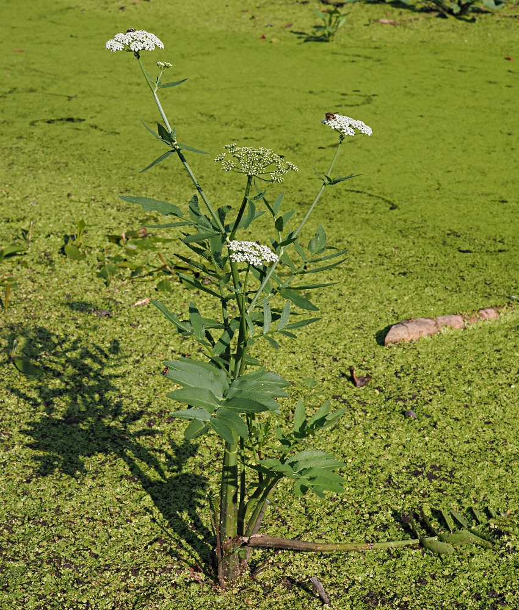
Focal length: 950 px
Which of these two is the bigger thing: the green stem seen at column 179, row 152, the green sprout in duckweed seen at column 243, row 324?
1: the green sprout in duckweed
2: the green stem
1
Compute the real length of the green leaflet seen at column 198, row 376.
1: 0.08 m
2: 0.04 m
1
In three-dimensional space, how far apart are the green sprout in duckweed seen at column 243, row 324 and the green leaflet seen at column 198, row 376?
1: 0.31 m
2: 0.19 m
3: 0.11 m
3
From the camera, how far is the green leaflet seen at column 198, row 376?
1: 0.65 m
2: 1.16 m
2
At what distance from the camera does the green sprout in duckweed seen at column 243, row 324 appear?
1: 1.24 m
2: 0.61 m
1
